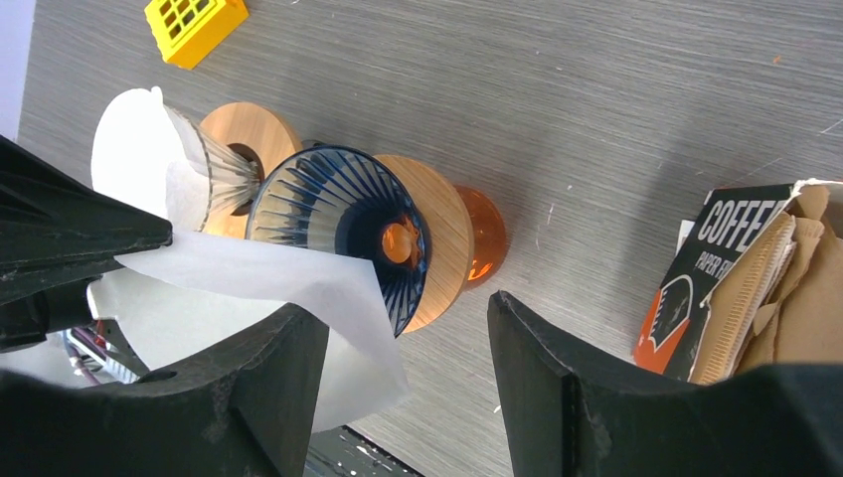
**find the forward offset of the yellow block from the fingertips along the approach axis
Report lengths in centimetres.**
approximately 35.9 centimeters

**You're trying to reach the yellow block. Move left or right?**
left

**Determine the left-right offset of the round wooden stand at (247, 128) from the fingertips. Report lengths in centimetres.**
left 12.6 centimeters

**Would a 31 centimeters advance of the TCP along its approach vector fall short of the round wooden stand at (247, 128)? Answer yes or no.**
no

